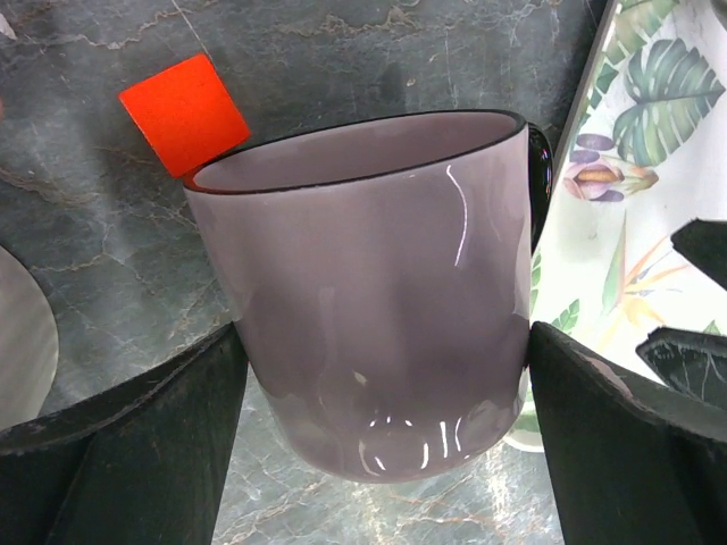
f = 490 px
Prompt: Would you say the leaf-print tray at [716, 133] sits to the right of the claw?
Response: yes

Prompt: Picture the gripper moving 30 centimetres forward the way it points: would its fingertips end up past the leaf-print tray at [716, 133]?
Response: yes

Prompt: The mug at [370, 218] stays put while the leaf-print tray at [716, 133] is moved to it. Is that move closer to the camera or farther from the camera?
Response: closer

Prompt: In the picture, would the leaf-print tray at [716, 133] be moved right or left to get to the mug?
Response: left

